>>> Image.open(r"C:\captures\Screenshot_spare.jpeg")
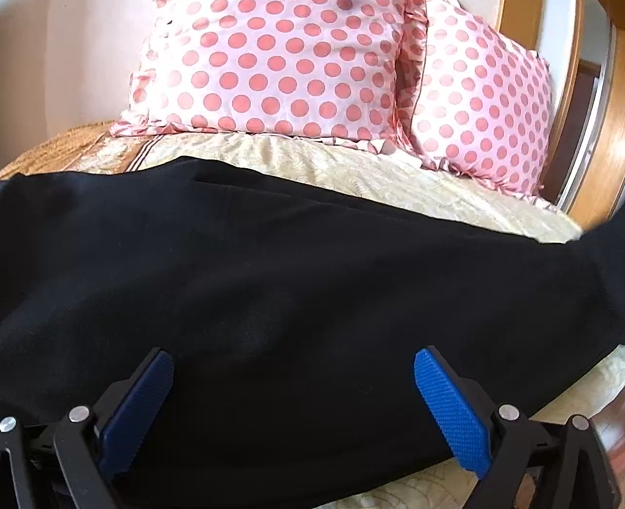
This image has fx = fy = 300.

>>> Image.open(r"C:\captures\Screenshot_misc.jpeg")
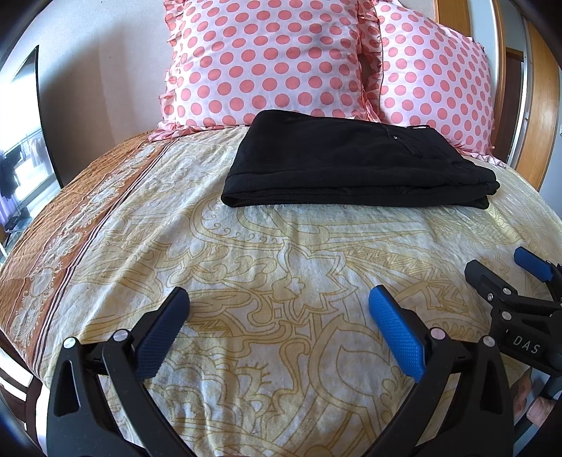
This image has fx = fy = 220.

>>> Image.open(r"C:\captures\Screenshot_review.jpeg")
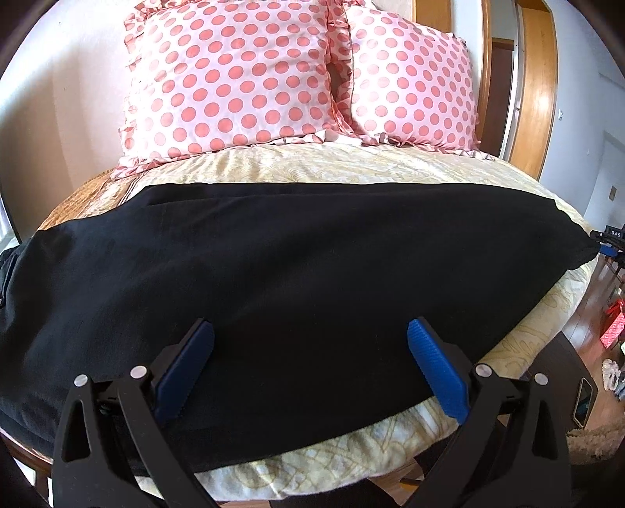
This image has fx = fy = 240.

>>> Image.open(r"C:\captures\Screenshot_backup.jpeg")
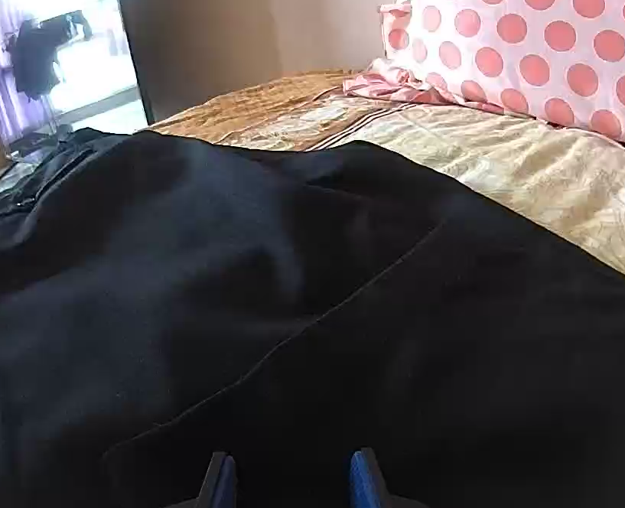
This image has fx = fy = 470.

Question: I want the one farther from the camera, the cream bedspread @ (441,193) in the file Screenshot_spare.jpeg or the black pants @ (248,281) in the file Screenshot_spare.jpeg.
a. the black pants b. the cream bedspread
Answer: b

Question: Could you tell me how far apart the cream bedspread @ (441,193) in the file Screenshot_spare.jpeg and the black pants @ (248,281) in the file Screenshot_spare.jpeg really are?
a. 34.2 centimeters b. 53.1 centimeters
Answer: a

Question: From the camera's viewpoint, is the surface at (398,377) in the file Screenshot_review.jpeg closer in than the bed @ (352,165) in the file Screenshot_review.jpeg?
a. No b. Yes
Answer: b

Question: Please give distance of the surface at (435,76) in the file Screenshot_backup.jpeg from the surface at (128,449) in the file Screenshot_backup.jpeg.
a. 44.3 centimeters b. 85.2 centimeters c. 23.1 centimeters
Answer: a

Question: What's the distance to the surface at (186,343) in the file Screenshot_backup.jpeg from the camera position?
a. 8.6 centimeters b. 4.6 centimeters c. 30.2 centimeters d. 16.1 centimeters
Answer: d

